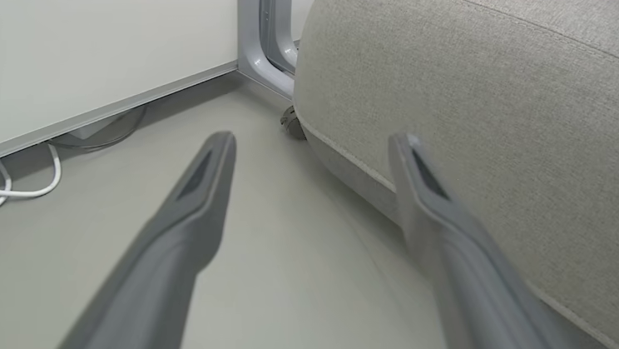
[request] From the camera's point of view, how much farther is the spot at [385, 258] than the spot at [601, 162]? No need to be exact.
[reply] 25 centimeters
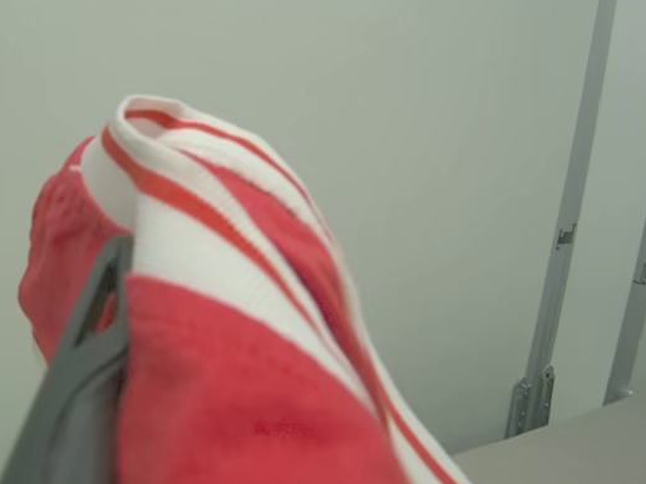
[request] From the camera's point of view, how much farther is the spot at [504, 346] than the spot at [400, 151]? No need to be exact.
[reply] 31 centimeters
